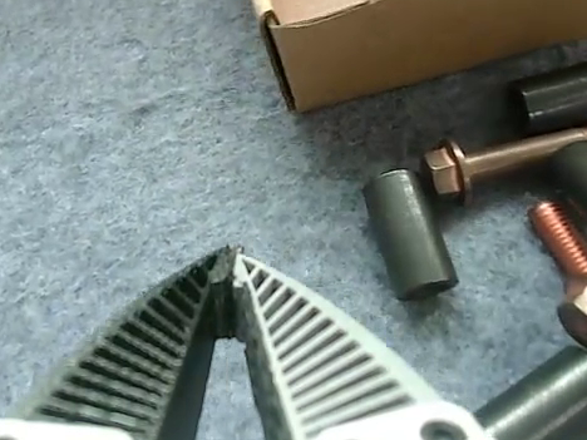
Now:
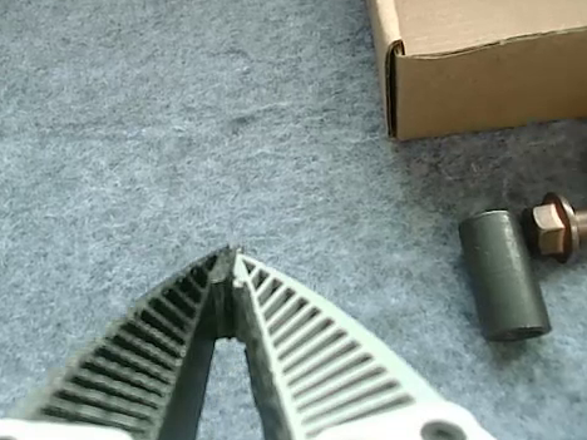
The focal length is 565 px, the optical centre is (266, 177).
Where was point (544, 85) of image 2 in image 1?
[427, 40]
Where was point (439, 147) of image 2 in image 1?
[340, 114]
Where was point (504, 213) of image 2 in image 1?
[404, 172]
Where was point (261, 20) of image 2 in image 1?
[152, 5]
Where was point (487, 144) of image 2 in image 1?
[385, 105]
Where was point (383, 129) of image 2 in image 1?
[283, 103]
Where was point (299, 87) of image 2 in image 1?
[196, 69]
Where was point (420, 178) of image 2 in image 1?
[324, 147]
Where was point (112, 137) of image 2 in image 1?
[11, 143]
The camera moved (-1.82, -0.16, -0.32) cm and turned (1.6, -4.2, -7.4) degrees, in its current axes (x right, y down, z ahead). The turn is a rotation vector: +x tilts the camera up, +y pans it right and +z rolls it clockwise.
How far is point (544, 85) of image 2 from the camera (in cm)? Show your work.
In image 1: (427, 40)
Lens distortion: small
With the camera's turn undone = (427, 40) rotated by (-1.6, 4.2, 7.4) degrees = (487, 78)
Shift in x = 487 - 544 = -57 px
Pixels from centre = 487 - 266 = 221 px
Depth = (focal length × move right - pixels from centre × move ahead) / shift = (565 × (-1.82) - 221 × (-0.32)) / (-57) = (-1028.3 - (-70.72)) / (-57) = -957.58 / (-57) = 16.8 cm
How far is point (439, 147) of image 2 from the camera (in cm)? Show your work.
In image 1: (340, 114)
Lens distortion: small
With the camera's turn undone = (340, 114) rotated by (-1.6, 4.2, 7.4) degrees = (389, 142)
Shift in x = 389 - 439 = -50 px
Pixels from centre = 389 - 266 = 123 px
Depth = (focal length × move right - pixels from centre × move ahead) / shift = (565 × (-1.82) - 123 × (-0.32)) / (-50) = (-1028.3 - (-39.36)) / (-50) = -988.94 / (-50) = 19.8 cm
